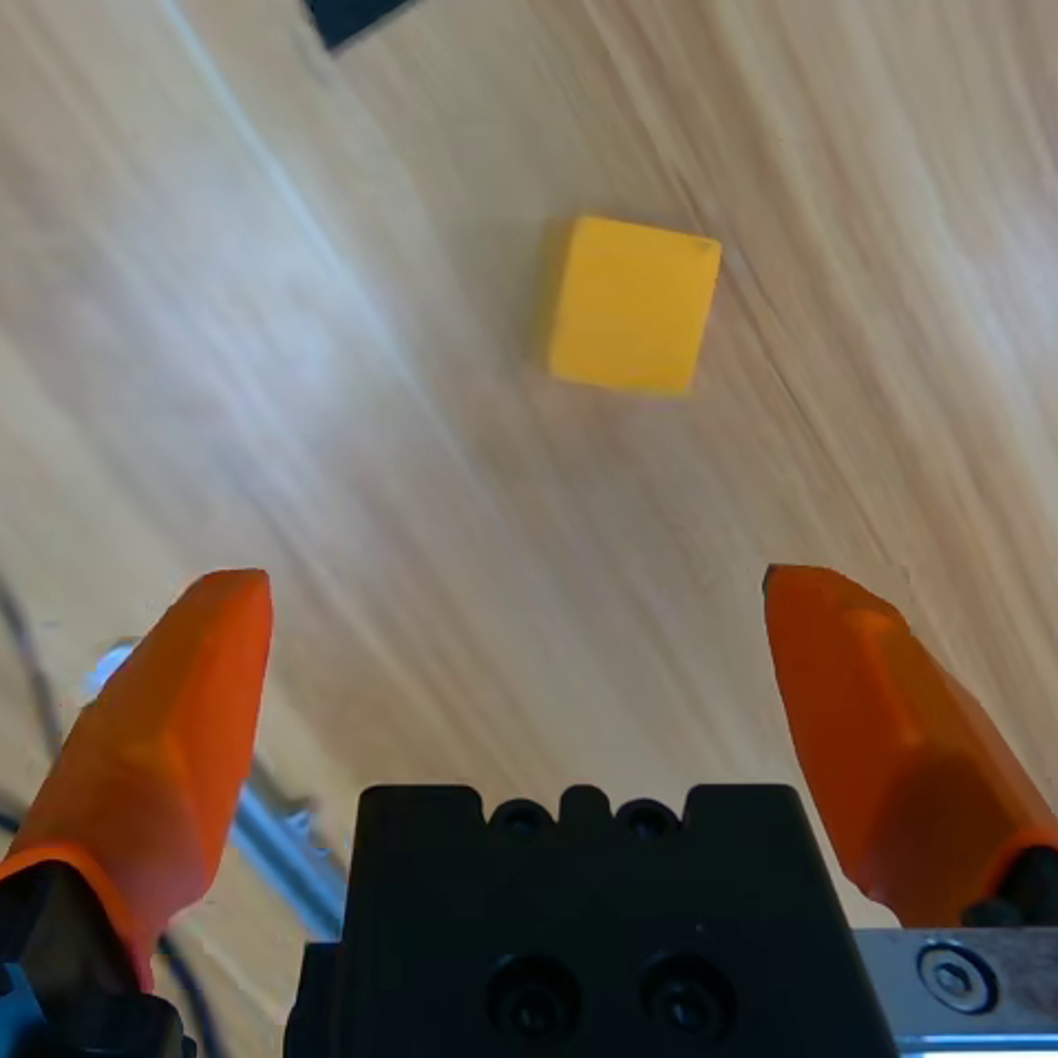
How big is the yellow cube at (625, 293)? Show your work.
Actual size ≈ 4.2 cm
Edges: (609, 390), (638, 224)
Size in the image = √((638 − 609)² + (390 − 224)²) = 169 px
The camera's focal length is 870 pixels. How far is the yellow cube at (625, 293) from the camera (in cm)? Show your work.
Depth = focal length × actual size / size in the image = 870 × 4.2 / 169 = 21.6 cm
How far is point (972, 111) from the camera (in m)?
0.25
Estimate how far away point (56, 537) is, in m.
0.27
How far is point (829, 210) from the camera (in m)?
0.26
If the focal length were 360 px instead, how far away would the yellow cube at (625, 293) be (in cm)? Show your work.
Depth = focal length × actual size / size in the image = 360 × 4.2 / 169 = 8.9 cm
